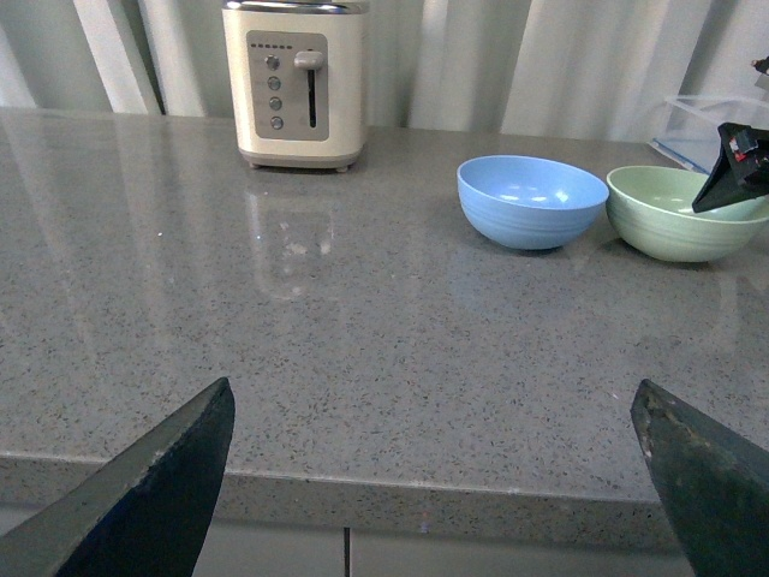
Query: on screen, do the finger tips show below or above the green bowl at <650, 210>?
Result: Below.
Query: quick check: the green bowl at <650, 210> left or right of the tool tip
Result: Right.
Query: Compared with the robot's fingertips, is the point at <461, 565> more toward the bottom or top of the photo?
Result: Bottom.
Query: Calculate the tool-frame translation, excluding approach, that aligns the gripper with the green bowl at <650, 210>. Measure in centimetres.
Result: Right by 20.6 cm, down by 6.3 cm.
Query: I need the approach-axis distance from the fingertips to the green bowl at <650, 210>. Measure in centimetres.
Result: 28.9 cm.
